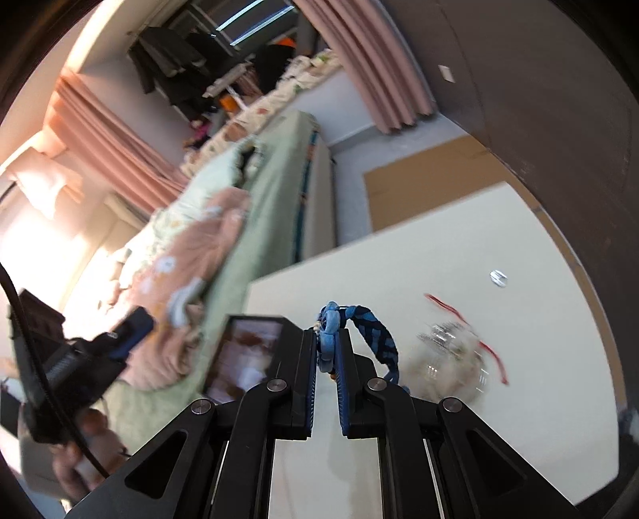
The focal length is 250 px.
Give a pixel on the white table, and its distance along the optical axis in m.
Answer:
(399, 260), 0.281 m

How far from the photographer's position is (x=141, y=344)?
15.53 inches

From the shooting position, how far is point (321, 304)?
311mm

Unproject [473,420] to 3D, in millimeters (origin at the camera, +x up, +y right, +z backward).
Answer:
(-42, 43, -52)

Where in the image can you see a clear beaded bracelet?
[451,355]

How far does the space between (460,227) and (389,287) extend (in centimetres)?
11.2

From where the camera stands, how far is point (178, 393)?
36.8cm

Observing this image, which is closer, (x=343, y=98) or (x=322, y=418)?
(x=322, y=418)

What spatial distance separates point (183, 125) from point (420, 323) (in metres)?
2.749

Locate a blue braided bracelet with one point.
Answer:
[376,331]

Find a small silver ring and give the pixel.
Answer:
(498, 278)

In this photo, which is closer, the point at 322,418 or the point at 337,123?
the point at 322,418

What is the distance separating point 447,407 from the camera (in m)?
0.060

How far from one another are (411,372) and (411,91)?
1584mm

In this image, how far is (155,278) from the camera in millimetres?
551

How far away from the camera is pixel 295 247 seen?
0.667 metres

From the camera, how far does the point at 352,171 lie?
1.378 metres

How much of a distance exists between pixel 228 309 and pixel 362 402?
16.02 inches

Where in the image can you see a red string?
(491, 351)

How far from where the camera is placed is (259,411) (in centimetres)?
6.1

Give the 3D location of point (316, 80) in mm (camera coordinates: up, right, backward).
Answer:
(1220, -43, -1192)

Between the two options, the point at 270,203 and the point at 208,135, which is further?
the point at 208,135
